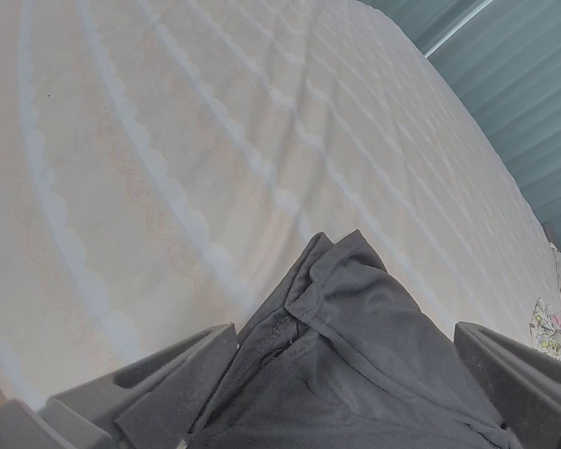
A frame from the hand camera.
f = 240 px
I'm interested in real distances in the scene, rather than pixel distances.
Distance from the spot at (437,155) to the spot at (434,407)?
Roughly 17.0 in.
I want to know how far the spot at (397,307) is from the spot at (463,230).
Roughly 9.9 in.
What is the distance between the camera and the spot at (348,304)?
About 7.3 in.
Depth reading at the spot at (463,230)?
Close to 13.1 in.
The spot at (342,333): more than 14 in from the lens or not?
No
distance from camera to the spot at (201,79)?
It's 8.7 in away.
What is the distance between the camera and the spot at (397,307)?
The camera is 8.0 in from the spot at (397,307).
